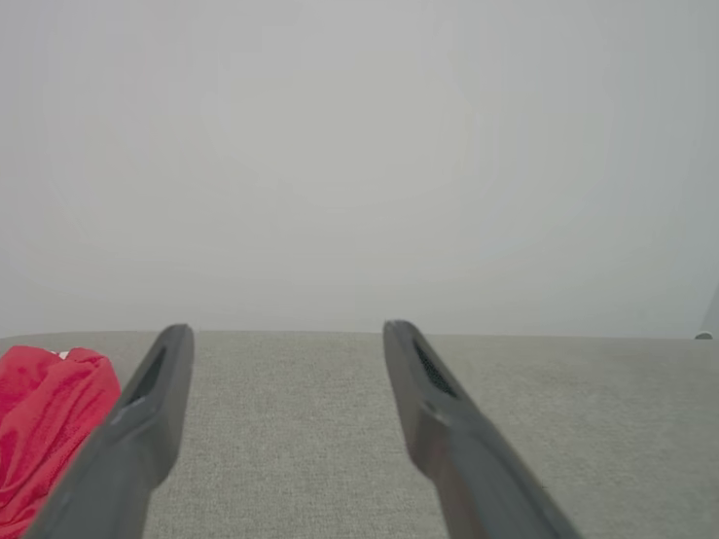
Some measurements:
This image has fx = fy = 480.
Is the surface at (309, 125) farther from the camera than the surface at (228, 442)? Return a boolean. Answer: true
Estimate depth: the surface at (122, 281). Report lengths in cm. Answer: 55.4cm.
Next: the surface at (707, 94) or the surface at (214, 104), which is closer to the camera? Answer: The surface at (214, 104) is nearer the lens.
Estimate the distance between the camera and the surface at (481, 12). Report lengths in cm. Answer: Depth: 54.2cm.
how far away is the surface at (295, 164) from the camera in this shot
Report lengths in cm. Answer: I'd estimate 55.0cm.
